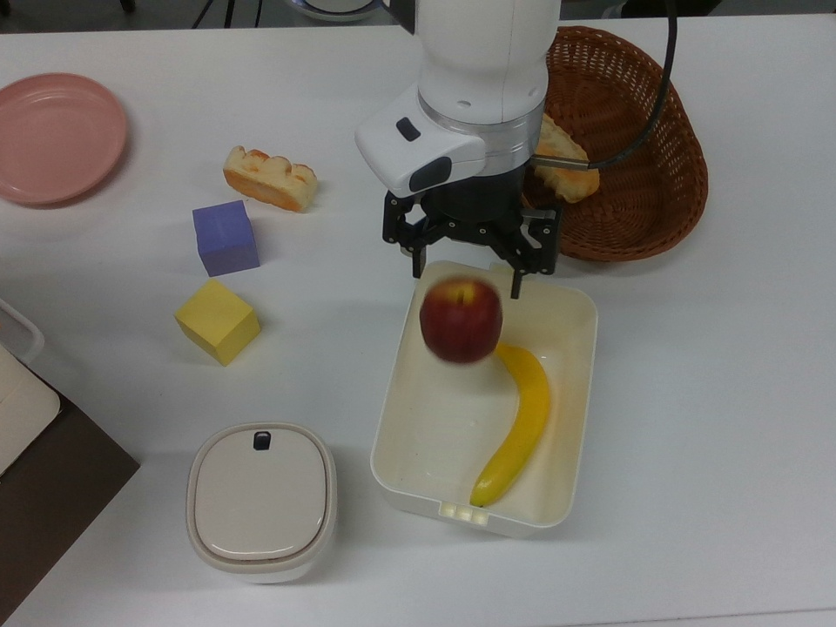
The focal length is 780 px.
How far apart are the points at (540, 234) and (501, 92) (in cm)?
15.4
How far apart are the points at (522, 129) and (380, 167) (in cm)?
9.7
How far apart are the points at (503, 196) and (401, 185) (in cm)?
9.4
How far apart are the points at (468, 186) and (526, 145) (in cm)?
5.1
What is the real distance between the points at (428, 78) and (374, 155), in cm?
6.1
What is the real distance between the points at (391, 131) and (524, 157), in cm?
9.5
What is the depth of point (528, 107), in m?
0.502
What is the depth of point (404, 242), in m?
0.673
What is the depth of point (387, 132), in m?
0.525
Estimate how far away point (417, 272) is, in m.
0.695
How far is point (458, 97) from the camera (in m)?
0.491
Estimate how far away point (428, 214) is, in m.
0.630
